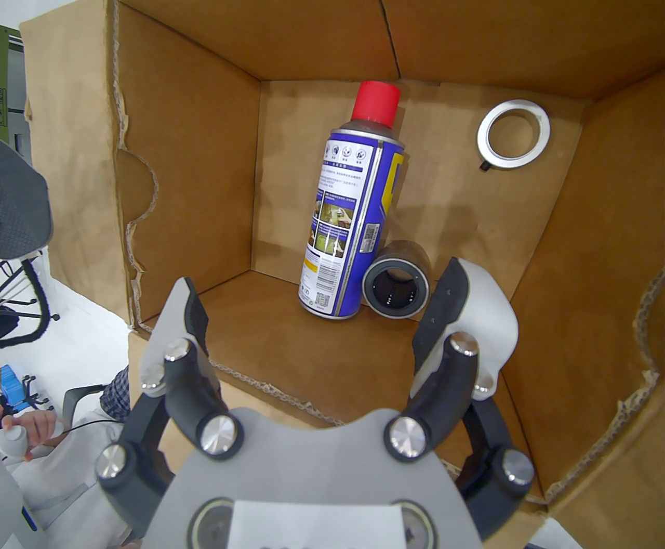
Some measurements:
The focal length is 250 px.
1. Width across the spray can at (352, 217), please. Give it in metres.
0.062 m
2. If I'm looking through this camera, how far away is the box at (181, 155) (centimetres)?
19.3 cm
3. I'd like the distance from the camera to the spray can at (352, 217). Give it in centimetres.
19.4 cm
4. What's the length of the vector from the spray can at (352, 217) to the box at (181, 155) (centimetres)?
14.4 cm
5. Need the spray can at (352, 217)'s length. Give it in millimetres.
194 mm
